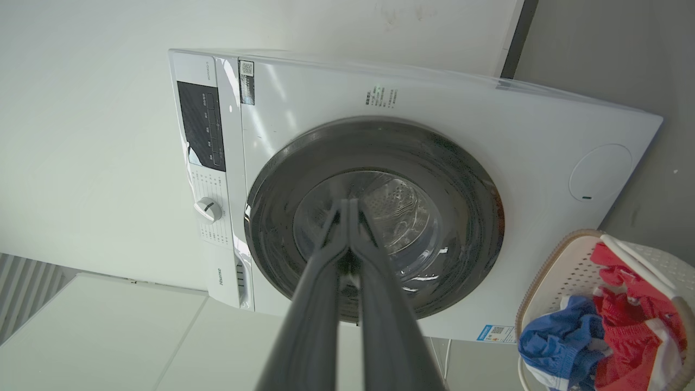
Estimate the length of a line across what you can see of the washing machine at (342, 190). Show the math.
True size ≈ 82.1 cm
Endpoints: (187, 169), (598, 225)
Apparent size = √((598 − 187)² + (225 − 169)²) = 415 px
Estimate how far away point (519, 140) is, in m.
0.439
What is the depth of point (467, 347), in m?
1.018
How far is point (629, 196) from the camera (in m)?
0.484
